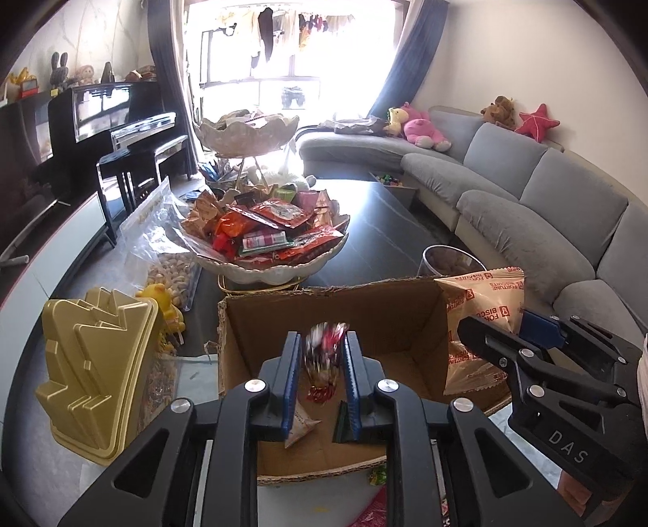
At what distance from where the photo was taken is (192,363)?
0.990ft

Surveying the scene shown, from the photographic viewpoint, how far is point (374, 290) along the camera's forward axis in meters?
0.23

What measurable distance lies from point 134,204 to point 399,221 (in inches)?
76.47

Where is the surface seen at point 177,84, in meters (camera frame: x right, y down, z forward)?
(-1.315, -1.750, 1.490)

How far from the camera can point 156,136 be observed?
1.50 metres

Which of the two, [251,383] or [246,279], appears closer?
[251,383]

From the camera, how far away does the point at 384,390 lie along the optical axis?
0.08 m

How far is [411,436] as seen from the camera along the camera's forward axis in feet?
0.18

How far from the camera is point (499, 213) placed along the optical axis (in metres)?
0.84

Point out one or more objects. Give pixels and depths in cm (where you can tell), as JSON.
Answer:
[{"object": "dark table", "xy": [384, 219], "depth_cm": 67.5}, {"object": "shiny red-and-silver wrapped candy", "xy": [324, 356], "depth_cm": 11.0}, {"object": "gold ridged container", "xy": [97, 365]}, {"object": "open cardboard box", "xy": [324, 324]}]

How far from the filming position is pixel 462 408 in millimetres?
64

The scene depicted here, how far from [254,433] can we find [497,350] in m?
0.11

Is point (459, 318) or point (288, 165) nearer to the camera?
point (459, 318)

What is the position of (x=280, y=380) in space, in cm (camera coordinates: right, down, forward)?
(-1.5, 3.8, 8.6)

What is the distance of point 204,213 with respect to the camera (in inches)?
15.04

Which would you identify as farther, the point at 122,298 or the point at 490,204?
the point at 490,204

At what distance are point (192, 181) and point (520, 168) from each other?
102.97 inches

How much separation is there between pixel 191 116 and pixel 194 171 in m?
0.58
